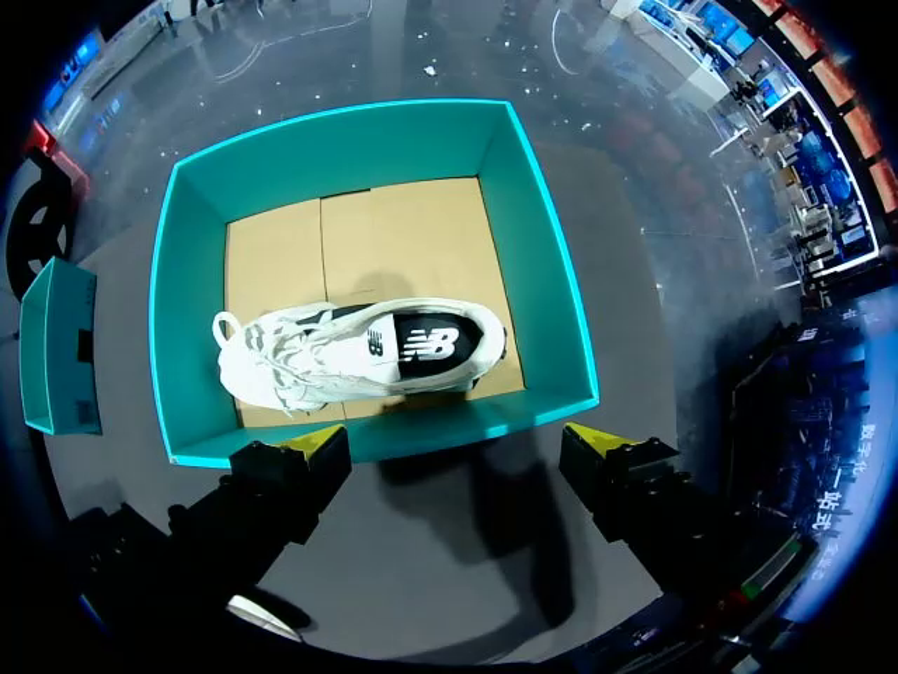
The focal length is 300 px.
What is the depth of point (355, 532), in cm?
28.4
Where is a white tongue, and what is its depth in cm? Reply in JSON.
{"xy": [369, 354], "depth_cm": 22.2}
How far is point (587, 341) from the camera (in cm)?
21.6
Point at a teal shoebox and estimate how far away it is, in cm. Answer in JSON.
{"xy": [341, 150], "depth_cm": 26.4}
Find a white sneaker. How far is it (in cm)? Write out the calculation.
Position in the image: (310, 357)
Edge pixels: (356, 307), (364, 398)
Apparent size = √((364 − 356)² + (398 − 307)²) = 91 px
Real size ≈ 7.4 cm
Depth = focal length × real size / apparent size = 300 × 7.4 / 91 = 24.4 cm
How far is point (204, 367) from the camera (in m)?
0.230
